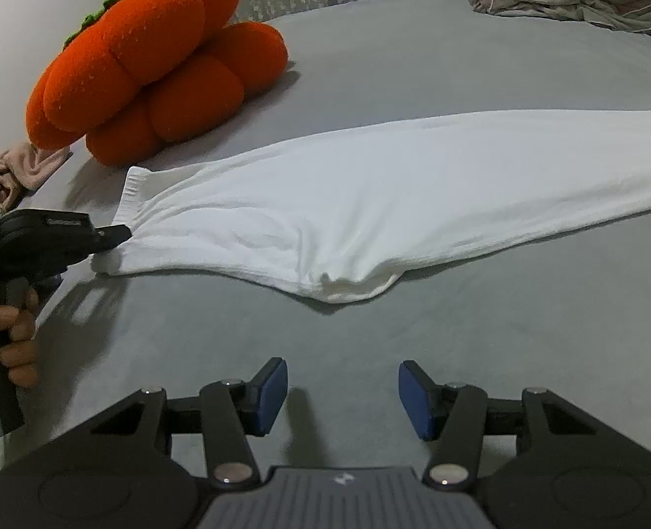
Measure the grey sheet @ x=438, y=346 to point x=202, y=330, straight line. [inches] Roughly is fine. Tell me briefly.
Around 5 inches, point to point.
Measure point x=199, y=2 to point x=183, y=170, straight line. [inches] Roughly is fine. Tell me briefly.
Around 8 inches, point to point.
Measure point x=333, y=93 to point x=577, y=62, straight line. [inches] Roughly is fine. Tell me briefly.
Around 13 inches, point to point.
Measure point x=410, y=288 to point x=173, y=57, straight line. [inches] Roughly is fine. Tell me briefly.
Around 14 inches, point to point.
How far off is the grey sheet @ x=438, y=346 from whoever took this picture, in inches? Roughly is fine. Answer in a sentence.
It's about 6 inches away.
How much extra distance from the camera does point x=199, y=2 have compared with point x=202, y=330, in inches? Roughly is fine. Answer in a sentence.
It's 4 inches farther away.
